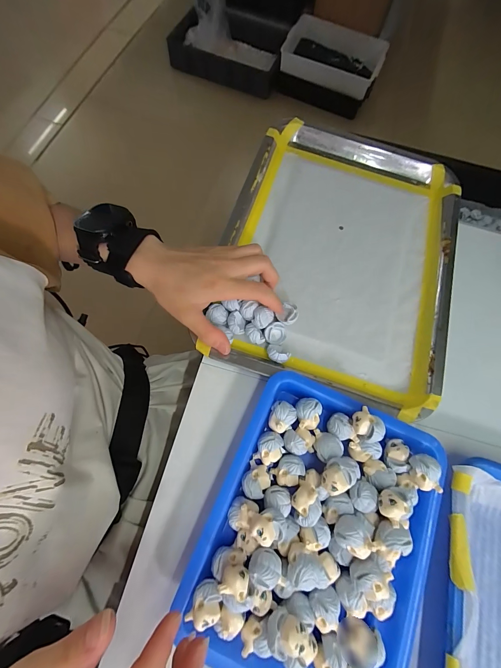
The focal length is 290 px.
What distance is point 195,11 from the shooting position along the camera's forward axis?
1.505 metres

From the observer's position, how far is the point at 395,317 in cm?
32.5

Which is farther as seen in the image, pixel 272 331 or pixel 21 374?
pixel 272 331

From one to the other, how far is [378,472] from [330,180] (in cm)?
34.8

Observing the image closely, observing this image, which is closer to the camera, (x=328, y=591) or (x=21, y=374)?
(x=21, y=374)

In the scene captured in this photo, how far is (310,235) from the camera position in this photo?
0.345 meters

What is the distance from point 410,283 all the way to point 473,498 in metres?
0.228

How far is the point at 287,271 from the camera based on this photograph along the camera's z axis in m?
0.331

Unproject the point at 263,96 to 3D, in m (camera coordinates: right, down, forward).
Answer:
(0.073, -1.286, 1.541)

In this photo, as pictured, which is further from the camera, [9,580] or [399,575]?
[399,575]

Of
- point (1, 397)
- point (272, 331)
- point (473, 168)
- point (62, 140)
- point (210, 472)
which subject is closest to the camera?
point (1, 397)

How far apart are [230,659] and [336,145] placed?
0.544m

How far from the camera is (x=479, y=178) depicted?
567 mm

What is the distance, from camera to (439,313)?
0.315 m

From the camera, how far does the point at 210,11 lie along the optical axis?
4.936ft

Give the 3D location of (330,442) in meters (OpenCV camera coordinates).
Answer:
(0.071, 0.096, 0.252)

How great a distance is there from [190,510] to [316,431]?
0.133 meters

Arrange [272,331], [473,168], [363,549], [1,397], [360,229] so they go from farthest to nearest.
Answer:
1. [473,168]
2. [360,229]
3. [272,331]
4. [363,549]
5. [1,397]

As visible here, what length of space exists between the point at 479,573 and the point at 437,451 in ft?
0.354

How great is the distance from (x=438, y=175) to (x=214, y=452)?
0.450 meters

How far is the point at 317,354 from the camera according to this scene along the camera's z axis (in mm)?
304

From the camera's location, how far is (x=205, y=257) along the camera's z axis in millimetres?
276

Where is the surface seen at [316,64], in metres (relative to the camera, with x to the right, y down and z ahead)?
(0.328, -1.349, 1.425)
